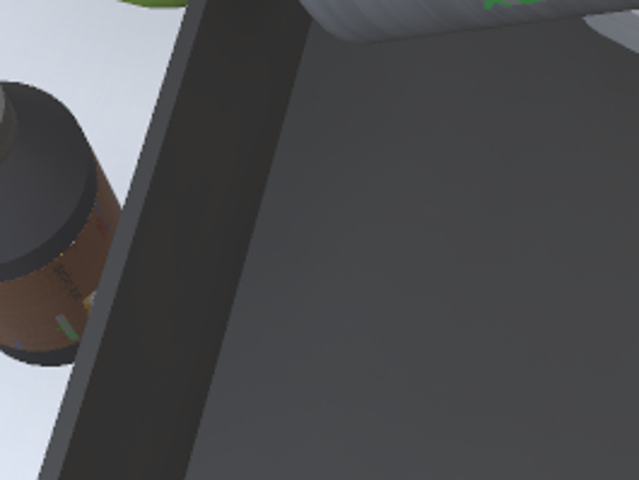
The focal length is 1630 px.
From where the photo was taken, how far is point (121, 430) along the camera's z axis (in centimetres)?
41.6

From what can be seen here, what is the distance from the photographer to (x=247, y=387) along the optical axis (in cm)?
50.1

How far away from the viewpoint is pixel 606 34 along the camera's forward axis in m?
0.54

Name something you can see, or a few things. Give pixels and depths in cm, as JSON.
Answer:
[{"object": "bottle", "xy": [1, 206], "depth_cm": 42.9}]

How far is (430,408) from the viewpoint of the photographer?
0.49 m

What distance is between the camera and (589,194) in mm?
515

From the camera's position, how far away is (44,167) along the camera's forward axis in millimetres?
434
